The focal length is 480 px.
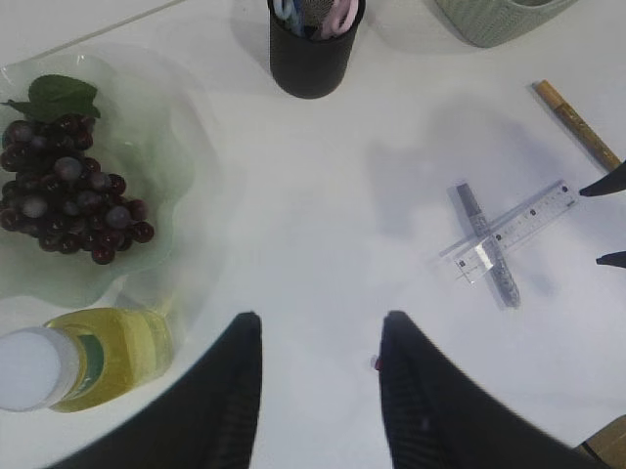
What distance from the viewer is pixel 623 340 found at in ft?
1.55

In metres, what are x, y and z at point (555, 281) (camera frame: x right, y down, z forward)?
(0.238, 0.063, 0.479)

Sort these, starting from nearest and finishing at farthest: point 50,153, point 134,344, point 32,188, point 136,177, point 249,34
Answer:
point 134,344, point 32,188, point 50,153, point 136,177, point 249,34

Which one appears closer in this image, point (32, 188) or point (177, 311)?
point (32, 188)

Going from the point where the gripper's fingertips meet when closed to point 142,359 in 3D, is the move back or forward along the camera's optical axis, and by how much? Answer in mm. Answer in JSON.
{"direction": "forward", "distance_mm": 216}

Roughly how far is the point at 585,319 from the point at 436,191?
189 mm

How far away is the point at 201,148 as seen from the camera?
48.0 cm

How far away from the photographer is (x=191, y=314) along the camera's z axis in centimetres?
44.3

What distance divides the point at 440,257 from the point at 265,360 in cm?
19.5

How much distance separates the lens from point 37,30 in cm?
49.1

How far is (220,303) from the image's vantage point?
0.45 metres

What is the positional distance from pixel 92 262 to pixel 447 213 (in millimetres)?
336

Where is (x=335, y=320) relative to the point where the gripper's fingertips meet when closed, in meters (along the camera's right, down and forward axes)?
(0.019, 0.065, 0.332)

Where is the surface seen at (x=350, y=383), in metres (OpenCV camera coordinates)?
(0.034, 0.151, 0.441)

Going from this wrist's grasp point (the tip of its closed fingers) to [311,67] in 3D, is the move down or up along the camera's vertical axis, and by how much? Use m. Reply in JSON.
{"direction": "up", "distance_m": 0.169}

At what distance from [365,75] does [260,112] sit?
0.391 feet

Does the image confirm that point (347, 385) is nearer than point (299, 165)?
Yes

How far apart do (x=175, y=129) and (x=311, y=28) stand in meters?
0.17

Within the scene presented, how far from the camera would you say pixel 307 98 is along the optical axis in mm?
499

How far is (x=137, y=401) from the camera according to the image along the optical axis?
42.3 centimetres

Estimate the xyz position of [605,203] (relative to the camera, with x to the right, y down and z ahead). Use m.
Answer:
(0.302, -0.015, 0.503)

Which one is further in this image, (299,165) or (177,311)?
(299,165)

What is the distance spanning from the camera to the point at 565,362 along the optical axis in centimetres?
46.3

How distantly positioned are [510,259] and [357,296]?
6.23 inches

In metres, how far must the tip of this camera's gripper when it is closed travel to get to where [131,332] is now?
0.24

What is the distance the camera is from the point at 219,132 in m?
0.48

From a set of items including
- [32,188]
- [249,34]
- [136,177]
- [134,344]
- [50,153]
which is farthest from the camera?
[249,34]
